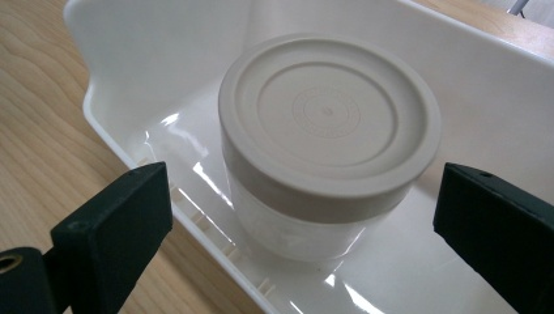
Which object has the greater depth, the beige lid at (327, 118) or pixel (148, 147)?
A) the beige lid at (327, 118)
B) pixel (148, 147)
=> B
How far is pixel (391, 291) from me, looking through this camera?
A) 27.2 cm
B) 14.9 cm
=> B
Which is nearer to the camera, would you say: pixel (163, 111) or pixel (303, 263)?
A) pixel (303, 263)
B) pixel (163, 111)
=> A
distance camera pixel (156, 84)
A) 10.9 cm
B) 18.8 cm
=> B
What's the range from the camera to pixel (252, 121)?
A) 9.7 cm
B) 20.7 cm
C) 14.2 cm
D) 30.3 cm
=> A
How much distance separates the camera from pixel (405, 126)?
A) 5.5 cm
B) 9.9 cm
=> B
